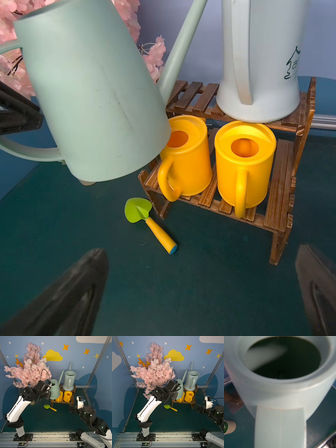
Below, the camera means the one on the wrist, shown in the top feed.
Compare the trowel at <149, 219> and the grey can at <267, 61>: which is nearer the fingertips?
Pretty sure it's the grey can.

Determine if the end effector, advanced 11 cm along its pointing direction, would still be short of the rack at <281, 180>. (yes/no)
Yes

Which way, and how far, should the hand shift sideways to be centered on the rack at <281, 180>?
Something like 17.2 cm to the right.

